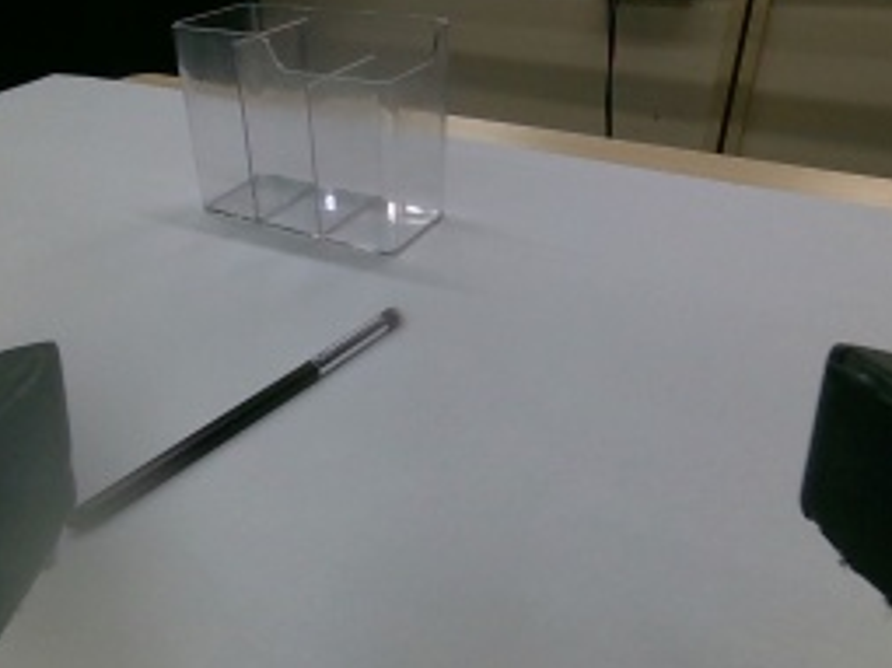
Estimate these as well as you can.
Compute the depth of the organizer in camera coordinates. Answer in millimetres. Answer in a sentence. The scene depth at the organizer is 340 mm.
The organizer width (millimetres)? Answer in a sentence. Measured across, the organizer comes to 131 mm.
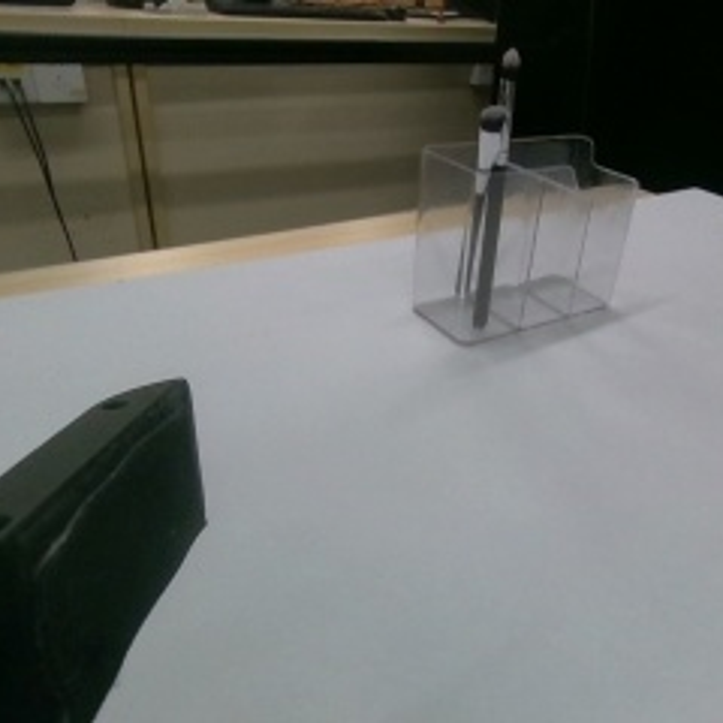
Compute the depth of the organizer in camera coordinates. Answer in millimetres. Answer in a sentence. The scene depth at the organizer is 364 mm.
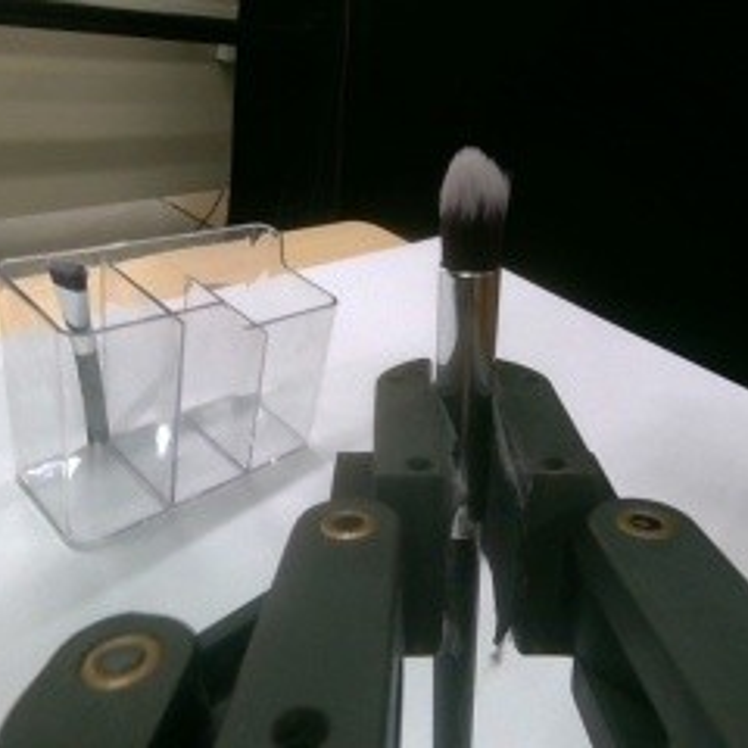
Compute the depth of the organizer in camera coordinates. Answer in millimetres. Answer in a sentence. The scene depth at the organizer is 257 mm.
